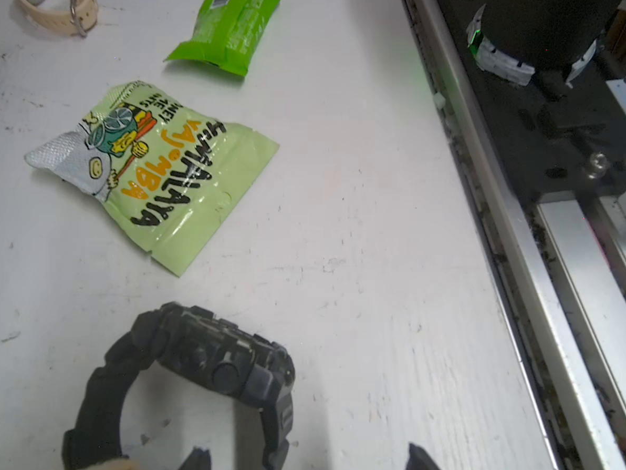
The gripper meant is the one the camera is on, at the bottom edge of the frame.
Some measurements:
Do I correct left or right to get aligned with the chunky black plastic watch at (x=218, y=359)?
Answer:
left
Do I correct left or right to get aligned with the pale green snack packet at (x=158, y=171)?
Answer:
left
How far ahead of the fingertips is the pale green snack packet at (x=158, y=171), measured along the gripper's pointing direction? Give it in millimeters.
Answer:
127
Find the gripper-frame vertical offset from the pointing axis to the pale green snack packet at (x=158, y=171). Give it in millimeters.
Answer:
up: 42
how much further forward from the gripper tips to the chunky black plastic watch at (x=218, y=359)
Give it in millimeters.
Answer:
23
